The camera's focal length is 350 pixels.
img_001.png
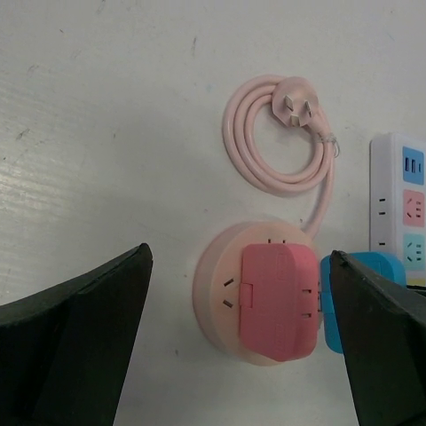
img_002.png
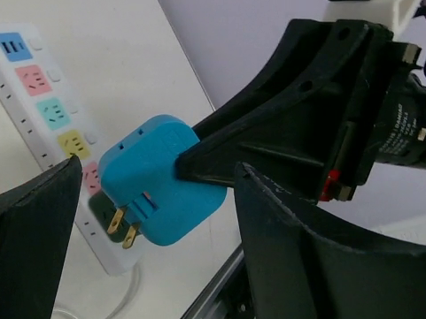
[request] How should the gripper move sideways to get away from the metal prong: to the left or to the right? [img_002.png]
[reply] right
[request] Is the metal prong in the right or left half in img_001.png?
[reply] right
